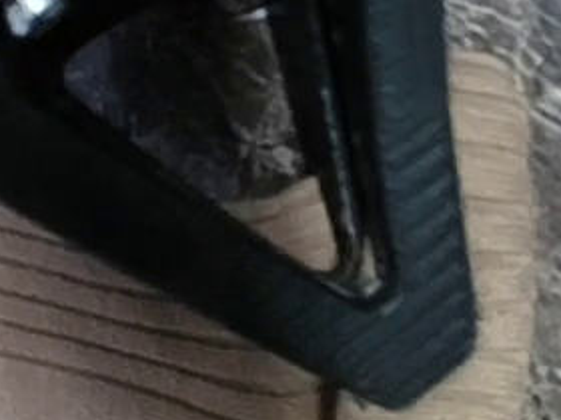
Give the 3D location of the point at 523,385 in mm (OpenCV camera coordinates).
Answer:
(33, 25, 89)

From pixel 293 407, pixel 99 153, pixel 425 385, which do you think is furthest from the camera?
pixel 293 407

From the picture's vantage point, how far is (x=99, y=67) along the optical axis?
127mm

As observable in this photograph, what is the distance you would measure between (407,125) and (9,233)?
0.286ft

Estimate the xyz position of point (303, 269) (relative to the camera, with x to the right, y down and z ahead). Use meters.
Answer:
(0.002, 0.006, 0.074)

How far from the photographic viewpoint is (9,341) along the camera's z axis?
12.6cm

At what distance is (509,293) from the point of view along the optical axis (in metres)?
0.090

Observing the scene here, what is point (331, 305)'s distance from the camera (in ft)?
0.249

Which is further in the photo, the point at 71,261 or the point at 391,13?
the point at 71,261

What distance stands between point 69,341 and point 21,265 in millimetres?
17

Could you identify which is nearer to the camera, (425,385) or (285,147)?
(425,385)

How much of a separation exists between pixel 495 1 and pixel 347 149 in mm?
45

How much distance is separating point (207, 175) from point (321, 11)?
5.5cm

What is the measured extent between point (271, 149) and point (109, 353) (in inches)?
1.83

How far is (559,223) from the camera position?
98 mm

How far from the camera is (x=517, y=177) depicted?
0.306ft

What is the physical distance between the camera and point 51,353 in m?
0.123

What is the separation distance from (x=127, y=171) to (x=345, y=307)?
2.9 centimetres

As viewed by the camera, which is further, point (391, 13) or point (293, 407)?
point (293, 407)

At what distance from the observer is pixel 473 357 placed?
0.089m

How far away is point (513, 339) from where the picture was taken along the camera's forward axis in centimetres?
9.0

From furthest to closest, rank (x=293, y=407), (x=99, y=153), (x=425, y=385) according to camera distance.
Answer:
(x=293, y=407), (x=425, y=385), (x=99, y=153)

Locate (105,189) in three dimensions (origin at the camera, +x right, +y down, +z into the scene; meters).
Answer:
(-0.016, -0.002, 0.061)
